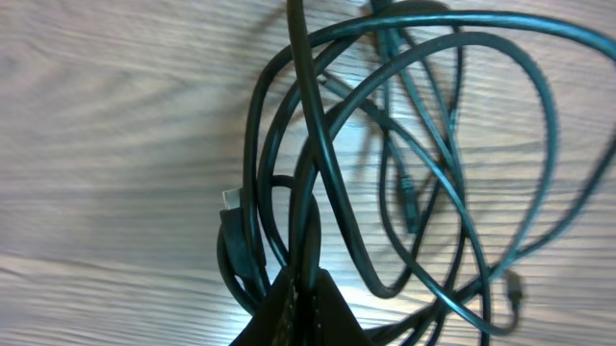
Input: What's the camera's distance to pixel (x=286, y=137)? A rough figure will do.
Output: 19 cm
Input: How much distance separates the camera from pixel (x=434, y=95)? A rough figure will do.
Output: 19 cm
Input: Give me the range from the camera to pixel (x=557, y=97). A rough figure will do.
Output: 20 cm
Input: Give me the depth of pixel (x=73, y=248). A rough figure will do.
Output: 20 cm
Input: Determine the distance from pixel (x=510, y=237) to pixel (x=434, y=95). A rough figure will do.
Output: 12 cm
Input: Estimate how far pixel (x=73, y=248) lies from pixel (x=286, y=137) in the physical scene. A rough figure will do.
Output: 15 cm
